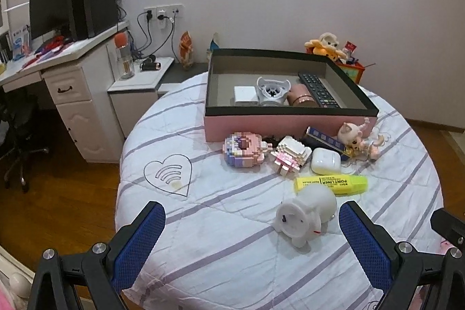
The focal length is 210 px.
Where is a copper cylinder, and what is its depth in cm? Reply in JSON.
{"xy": [301, 96], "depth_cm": 32.2}
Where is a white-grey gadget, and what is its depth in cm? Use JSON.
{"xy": [272, 90], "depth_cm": 35.1}
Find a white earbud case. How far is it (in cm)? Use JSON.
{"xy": [325, 160], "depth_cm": 26.8}
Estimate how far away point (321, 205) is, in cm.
19.7
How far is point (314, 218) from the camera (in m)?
0.182
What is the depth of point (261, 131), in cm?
29.8
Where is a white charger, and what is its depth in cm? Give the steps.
Position in the image: (245, 95)
Opposite edges: (234, 96), (256, 95)
Span in the image = sqrt((256 - 234)^2 + (96 - 95)^2) = 22 px
Physical span: about 3.8 cm
Distance = focal length * physical span / span in the image = 210 * 3.8 / 22 = 36.3 cm
